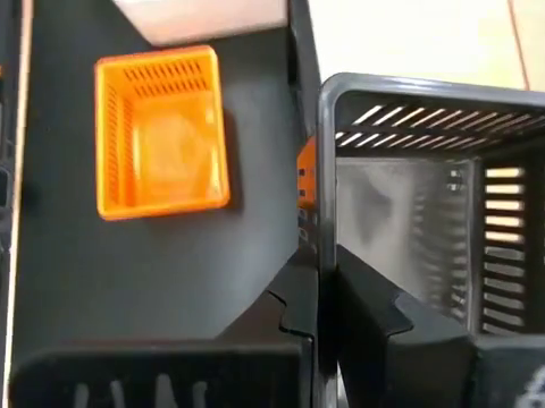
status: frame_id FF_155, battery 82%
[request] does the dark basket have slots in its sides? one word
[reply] yes
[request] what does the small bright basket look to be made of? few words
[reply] orange plastic
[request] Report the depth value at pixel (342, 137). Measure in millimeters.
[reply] around 140mm
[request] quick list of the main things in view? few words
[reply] orange basket, black slotted basket, gripper, whitish container
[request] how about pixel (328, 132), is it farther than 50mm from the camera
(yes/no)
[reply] yes
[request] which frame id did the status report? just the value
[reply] FF_155
